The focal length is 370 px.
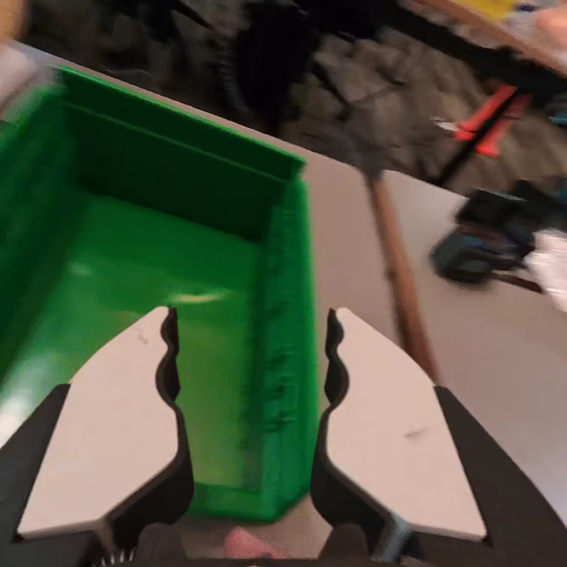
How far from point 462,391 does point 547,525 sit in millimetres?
347

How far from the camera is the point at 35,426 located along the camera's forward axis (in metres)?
0.071

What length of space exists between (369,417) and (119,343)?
7.1 cm

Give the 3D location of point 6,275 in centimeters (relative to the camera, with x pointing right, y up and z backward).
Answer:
(-19.2, 0.4, -24.0)

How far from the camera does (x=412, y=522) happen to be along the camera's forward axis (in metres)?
0.059

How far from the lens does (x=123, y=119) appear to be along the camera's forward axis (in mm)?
320

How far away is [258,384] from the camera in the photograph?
277mm

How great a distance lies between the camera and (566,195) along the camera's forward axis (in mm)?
3112

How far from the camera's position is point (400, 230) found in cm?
51.7

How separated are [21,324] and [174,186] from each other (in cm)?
18.5

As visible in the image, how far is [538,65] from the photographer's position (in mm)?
1650

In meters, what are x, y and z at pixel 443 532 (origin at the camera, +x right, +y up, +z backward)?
(0.026, -0.042, -0.058)

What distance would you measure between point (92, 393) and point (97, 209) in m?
0.315

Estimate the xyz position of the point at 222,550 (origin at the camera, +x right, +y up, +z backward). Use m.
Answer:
(-0.040, -0.176, -0.215)

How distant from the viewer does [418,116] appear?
3.059m

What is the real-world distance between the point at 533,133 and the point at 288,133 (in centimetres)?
310.7

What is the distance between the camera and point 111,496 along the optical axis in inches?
2.30
